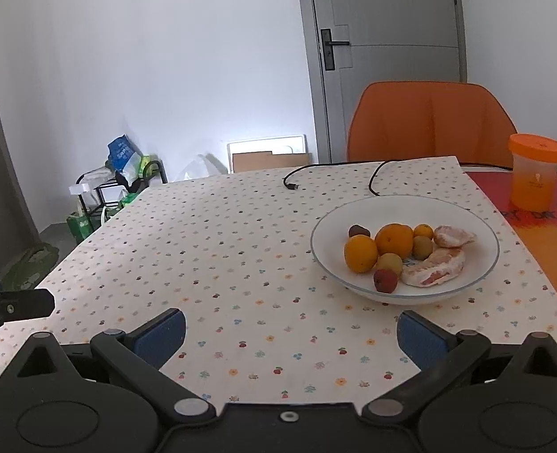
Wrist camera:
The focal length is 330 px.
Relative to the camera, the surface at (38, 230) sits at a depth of two hundred thirty-six centimetres.
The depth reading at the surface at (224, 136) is one hundred ninety-two centimetres.
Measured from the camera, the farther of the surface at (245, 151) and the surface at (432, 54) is the surface at (245, 151).
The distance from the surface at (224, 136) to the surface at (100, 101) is ninety-four centimetres.
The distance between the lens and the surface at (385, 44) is one hundred fifty-one centimetres.
